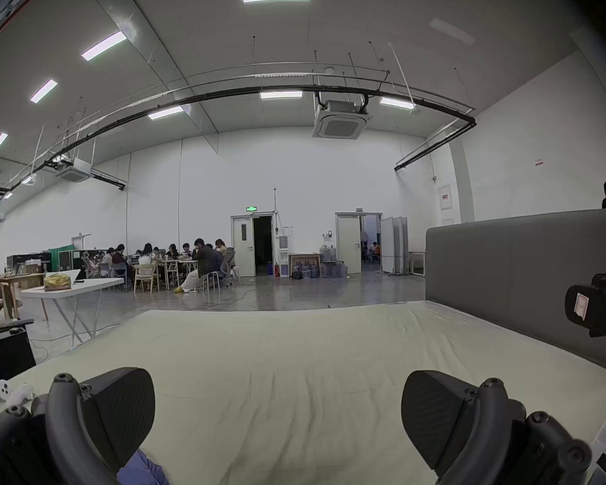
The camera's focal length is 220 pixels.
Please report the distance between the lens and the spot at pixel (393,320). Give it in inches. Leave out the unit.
40.9
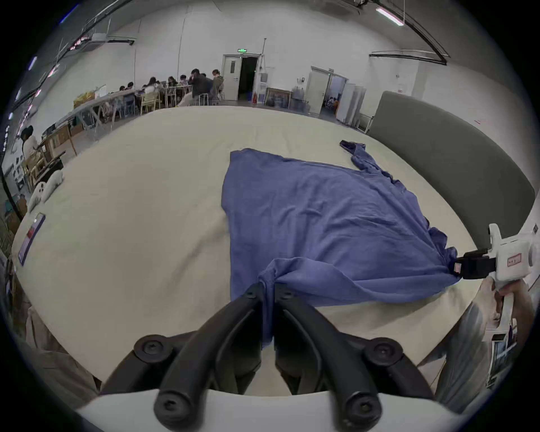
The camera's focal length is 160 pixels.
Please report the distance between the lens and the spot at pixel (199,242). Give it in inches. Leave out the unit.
7.2
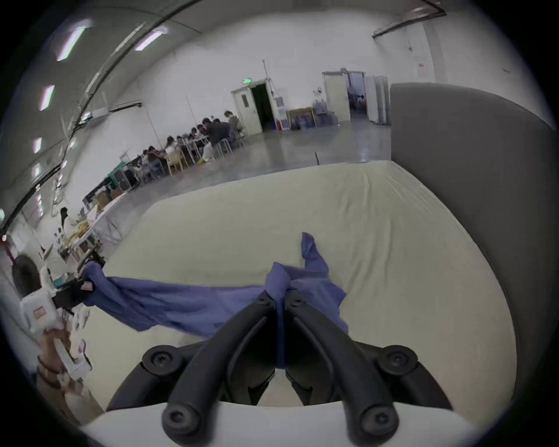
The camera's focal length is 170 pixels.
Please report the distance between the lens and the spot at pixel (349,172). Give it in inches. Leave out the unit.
33.4
